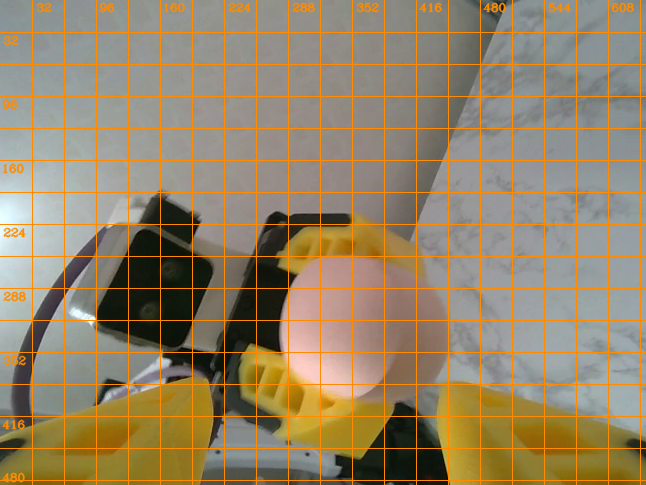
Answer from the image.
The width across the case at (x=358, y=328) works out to thirty-seven millimetres.
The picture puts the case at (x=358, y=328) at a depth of one hundred three millimetres.
